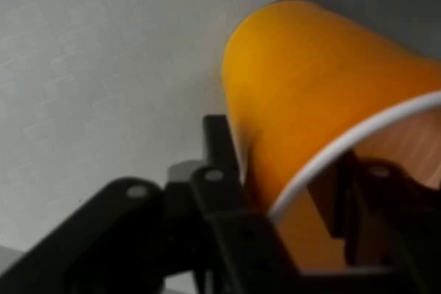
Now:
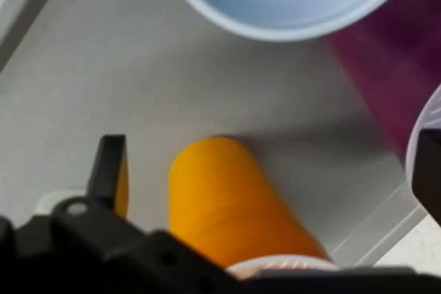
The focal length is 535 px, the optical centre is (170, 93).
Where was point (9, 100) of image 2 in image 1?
out of view
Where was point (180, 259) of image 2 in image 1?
on the gripper
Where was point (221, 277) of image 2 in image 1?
on the gripper
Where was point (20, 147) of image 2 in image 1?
out of view
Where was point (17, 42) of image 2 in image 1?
out of view
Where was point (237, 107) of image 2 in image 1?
out of view
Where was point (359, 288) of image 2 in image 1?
on the gripper
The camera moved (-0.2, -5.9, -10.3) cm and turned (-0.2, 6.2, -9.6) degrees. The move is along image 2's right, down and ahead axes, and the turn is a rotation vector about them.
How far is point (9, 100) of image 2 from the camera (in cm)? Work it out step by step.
Match in image 1: out of view, so can't triangulate
Depth ≈ 30.2 cm
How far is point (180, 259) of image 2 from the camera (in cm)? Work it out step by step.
Match in image 1: it moves with the camera, so can't triangulate
Depth ≈ 9.0 cm
